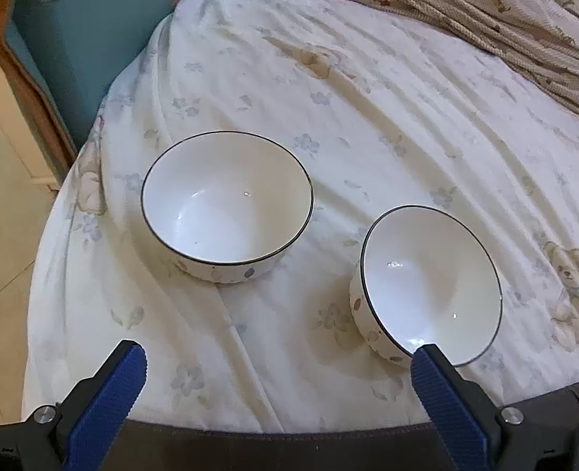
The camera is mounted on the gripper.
**i need the depth for the surface at (132, 428)
Give it in centimetres.**
Roughly 16 cm.

**is the camera less than 50 cm away from the surface at (91, 81)**
Yes.

**Give the depth of the surface at (29, 159) relative to the camera. Give it in centimetres.**
Roughly 59 cm.

**Is it the case that the surface at (455, 145) is closer to the camera than the surface at (284, 355)?**
No.

**Quick one: depth of the surface at (147, 185), in centimetres?**
Roughly 20 cm.

**Distance from camera to the surface at (486, 309): does it exceed 30 cm?**
No.

